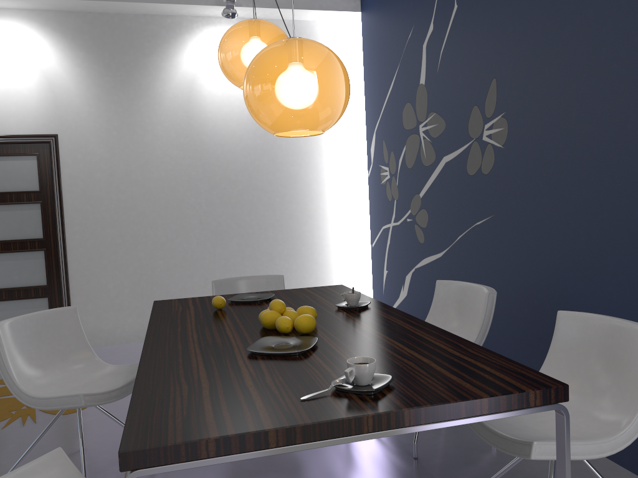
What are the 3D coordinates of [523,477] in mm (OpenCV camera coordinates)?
(932, 1088, 2517)

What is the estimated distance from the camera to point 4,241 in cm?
514

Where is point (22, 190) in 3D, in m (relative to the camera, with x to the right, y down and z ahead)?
(-2.78, -0.46, 5.18)

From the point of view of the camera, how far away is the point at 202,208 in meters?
5.57

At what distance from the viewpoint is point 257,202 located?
5707 mm

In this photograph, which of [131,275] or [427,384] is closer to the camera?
[427,384]

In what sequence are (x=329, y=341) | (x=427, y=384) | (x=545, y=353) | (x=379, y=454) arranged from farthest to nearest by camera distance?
1. (x=545, y=353)
2. (x=379, y=454)
3. (x=329, y=341)
4. (x=427, y=384)

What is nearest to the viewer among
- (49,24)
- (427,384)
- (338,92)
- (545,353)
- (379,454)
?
(427,384)

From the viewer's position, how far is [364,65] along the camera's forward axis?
5564 mm

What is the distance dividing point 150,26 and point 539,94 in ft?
12.8

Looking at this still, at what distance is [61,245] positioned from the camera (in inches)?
207

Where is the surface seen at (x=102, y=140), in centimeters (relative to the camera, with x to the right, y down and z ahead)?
(-208, -94, 530)

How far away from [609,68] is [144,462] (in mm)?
2474

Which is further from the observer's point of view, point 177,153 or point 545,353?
point 177,153

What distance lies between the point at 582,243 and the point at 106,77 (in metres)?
4.48

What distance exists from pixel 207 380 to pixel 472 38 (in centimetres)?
292

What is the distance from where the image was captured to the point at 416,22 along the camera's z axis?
437cm

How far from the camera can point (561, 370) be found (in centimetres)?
222

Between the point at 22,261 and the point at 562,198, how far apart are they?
4707mm

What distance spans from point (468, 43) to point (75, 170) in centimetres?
373

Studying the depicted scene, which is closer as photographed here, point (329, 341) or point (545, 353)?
point (329, 341)

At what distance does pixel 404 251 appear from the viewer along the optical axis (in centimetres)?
488

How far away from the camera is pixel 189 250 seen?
5.56m
